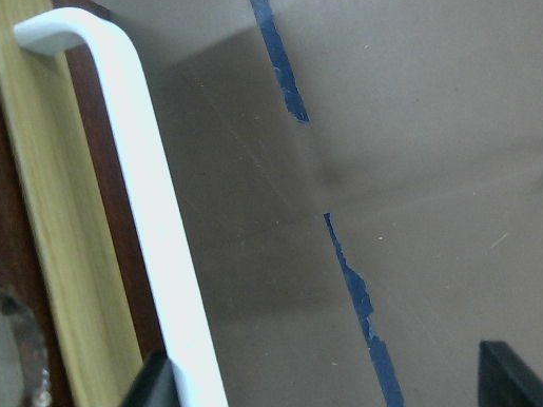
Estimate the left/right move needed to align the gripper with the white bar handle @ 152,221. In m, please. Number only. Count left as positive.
0.050

